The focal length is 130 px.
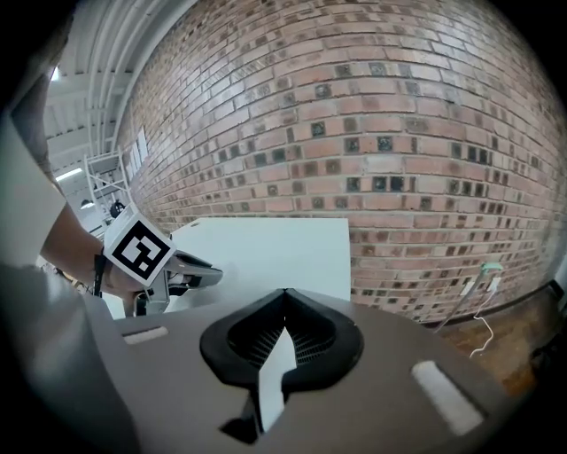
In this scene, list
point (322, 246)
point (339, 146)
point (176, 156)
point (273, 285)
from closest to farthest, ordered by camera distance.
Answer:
point (273, 285) < point (322, 246) < point (339, 146) < point (176, 156)

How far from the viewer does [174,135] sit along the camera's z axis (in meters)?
0.568

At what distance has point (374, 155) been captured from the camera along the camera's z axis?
1.067ft

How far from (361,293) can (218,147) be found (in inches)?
36.91

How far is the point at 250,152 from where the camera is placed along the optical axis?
0.465 metres

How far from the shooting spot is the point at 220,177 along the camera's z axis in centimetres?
56.8

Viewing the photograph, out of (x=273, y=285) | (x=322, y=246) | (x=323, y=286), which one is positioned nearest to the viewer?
(x=323, y=286)

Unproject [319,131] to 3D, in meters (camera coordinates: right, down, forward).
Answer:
(0.102, -0.280, 0.355)

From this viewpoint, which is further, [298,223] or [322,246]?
[298,223]

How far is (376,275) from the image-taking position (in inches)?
18.84

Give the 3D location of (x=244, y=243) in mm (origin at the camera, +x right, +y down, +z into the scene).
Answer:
(-119, 58, 376)

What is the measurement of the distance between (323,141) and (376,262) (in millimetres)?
483

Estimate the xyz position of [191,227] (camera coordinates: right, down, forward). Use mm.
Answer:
(-475, 21, 594)

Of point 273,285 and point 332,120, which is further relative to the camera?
point 332,120

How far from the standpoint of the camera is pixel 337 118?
0.318m

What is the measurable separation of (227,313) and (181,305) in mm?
230

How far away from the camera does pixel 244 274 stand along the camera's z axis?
0.845ft

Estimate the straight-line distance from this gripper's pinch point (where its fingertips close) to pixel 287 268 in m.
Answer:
0.155

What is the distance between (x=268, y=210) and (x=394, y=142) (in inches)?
19.50

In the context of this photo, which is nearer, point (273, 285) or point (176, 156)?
point (273, 285)

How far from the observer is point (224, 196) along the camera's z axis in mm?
604

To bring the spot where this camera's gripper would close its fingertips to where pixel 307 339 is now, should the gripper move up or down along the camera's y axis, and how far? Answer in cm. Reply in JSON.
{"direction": "down", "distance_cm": 2.6}

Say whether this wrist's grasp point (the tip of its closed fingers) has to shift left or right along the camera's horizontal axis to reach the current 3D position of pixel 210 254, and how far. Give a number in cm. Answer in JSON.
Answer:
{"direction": "left", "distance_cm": 20.5}

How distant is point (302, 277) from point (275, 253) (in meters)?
0.101

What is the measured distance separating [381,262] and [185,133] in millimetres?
1110

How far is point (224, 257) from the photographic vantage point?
32.3 centimetres

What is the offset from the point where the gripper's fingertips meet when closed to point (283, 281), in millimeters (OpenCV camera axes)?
(2, 51, 120)
